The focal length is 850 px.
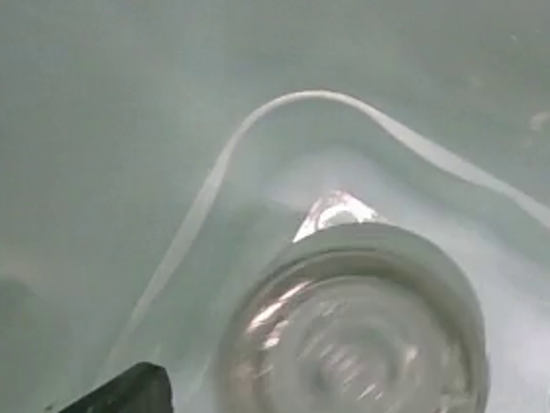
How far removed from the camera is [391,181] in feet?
0.649

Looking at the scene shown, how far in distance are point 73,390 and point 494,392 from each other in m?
0.096

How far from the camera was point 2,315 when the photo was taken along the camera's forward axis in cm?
12.0

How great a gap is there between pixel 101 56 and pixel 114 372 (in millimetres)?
93

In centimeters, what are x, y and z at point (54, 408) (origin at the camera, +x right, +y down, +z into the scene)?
(-3.9, 3.7, 15.9)

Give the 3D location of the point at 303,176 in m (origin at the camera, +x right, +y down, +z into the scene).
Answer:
(0.007, -0.007, 0.195)

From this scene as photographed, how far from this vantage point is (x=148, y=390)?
0.442ft

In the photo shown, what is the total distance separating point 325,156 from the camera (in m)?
0.193

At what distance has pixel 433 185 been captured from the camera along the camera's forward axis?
0.197m

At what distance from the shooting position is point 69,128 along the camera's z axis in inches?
4.17

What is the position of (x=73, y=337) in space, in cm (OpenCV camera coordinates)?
(-3.3, 2.2, 14.9)

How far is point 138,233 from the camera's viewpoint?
5.85 inches

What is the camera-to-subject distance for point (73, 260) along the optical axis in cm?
13.2

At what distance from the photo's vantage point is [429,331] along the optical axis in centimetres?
20.0
